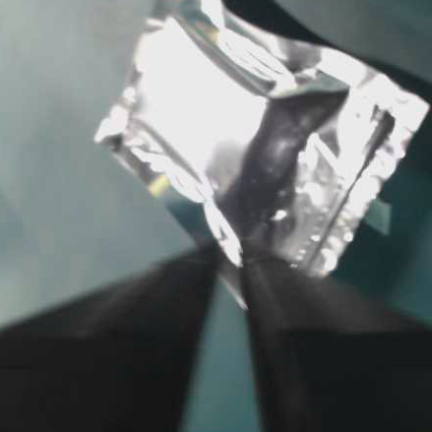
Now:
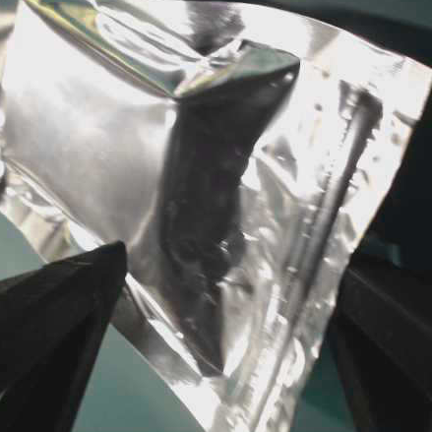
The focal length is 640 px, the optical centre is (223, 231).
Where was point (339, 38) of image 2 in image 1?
[377, 78]
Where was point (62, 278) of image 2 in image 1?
on the gripper
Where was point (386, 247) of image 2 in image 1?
[383, 202]
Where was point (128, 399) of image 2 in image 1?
hidden
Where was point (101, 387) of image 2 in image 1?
hidden
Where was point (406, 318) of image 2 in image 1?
on the gripper
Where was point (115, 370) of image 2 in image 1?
hidden
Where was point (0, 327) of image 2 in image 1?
on the gripper
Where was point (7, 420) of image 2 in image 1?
on the gripper
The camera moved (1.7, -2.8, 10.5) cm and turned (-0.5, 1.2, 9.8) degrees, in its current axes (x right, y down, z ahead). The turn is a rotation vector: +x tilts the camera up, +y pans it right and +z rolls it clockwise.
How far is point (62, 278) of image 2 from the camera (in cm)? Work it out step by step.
Same point in image 1: it moves with the camera, so can't triangulate
Depth ≈ 12.7 cm
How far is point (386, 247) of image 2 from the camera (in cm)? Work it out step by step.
Same point in image 1: (383, 202)
Lens distortion: small
Corrected for the turn = (383, 202) rotated by (0.5, -1.2, -9.8) degrees = (361, 171)
Parallax in y = 171 - 247 = -76 px
Pixels from centre = 171 - 231 = -60 px
Depth = (focal length * move down - pixels from centre * move ahead) / parallax = (640 * (-2.8) - (-60) * 10.5) / (-76) = (-1792 - (-630)) / (-76) = -1162 / (-76) = 15.3 cm
